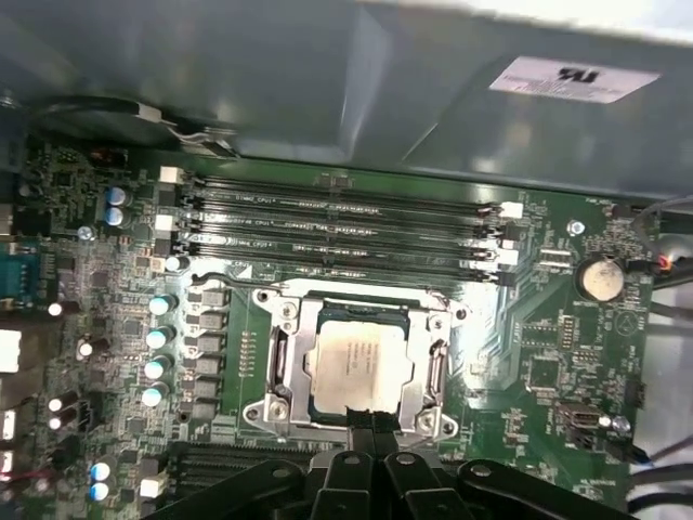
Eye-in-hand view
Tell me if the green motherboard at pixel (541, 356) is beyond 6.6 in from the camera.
Yes
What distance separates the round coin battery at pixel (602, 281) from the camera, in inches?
8.0 in
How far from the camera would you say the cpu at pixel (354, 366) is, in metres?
0.196 m
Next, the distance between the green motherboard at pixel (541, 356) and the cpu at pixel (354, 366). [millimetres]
94 mm
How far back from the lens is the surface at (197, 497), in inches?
3.4 in
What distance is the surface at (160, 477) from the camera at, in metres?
0.186 m
